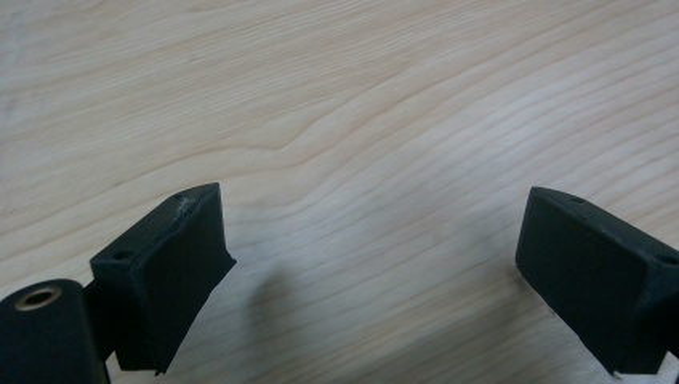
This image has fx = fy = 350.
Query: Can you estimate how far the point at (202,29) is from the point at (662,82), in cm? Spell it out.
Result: Twenty centimetres.
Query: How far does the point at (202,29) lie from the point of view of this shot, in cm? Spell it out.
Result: Seventeen centimetres.
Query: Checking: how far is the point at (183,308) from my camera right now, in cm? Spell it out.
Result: Seven centimetres.
